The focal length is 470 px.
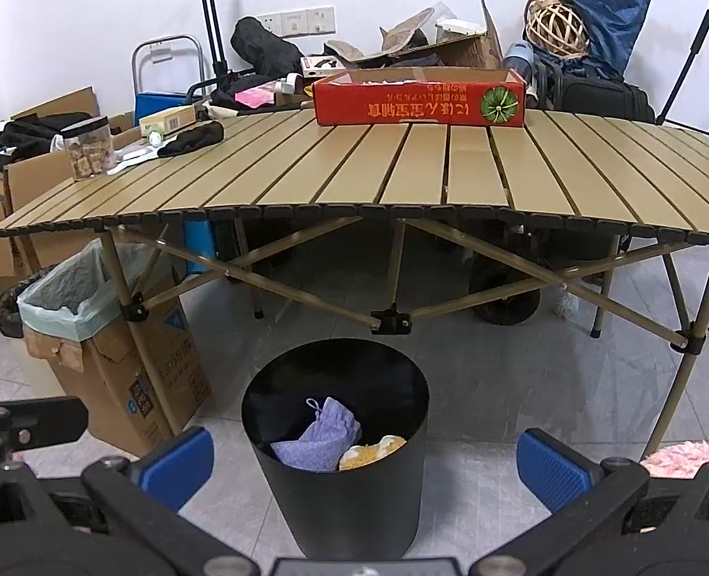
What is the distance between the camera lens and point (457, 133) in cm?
64.1

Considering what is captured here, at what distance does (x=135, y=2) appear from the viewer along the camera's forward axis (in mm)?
1333

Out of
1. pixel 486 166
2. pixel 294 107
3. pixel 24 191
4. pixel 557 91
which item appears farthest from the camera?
pixel 24 191

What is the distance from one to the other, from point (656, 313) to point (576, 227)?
2.959ft

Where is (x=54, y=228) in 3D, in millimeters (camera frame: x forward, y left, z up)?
(503, 382, 82)

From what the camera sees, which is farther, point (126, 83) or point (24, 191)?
point (126, 83)

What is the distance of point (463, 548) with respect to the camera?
595 mm

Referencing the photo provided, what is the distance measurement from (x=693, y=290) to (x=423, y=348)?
855mm

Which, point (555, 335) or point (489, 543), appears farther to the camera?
point (555, 335)

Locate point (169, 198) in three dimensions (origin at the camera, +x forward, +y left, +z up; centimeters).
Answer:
(49.8, 21.2, 10.5)

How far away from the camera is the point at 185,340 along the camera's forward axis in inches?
33.60

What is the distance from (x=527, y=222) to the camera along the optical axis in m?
0.379

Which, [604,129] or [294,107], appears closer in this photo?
[604,129]

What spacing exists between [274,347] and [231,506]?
1.400 ft

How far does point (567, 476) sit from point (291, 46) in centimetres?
146.2

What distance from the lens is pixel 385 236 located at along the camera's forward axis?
1.507 m

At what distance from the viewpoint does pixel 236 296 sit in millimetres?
1274

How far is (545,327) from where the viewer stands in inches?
40.36

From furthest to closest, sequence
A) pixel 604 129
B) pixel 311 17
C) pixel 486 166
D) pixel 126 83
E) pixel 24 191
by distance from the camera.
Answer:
pixel 126 83 → pixel 311 17 → pixel 24 191 → pixel 604 129 → pixel 486 166

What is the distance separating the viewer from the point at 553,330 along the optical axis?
1016mm

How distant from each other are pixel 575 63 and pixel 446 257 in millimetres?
686

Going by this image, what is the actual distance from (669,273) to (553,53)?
0.819 metres

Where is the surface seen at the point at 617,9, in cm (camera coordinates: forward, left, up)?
(94.4, -69.7, 77.4)
